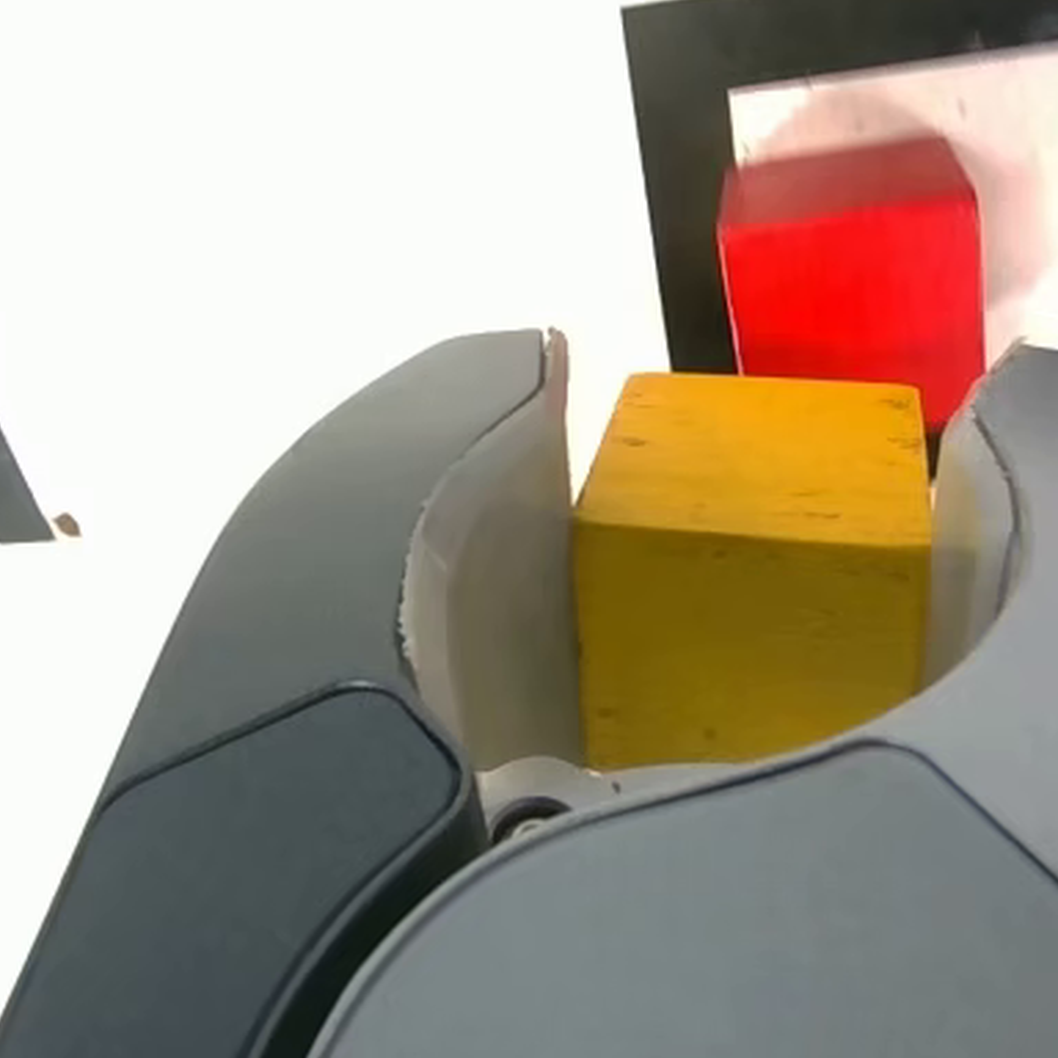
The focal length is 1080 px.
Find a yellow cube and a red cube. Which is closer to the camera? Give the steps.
Yellow cube: at (753, 563), depth ≈ 11.5 cm
Red cube: at (852, 276), depth ≈ 17.4 cm
Depths: 11.5 < 17.4
Answer: yellow cube
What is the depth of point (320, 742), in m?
0.071
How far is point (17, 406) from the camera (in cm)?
26.7
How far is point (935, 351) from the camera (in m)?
0.177
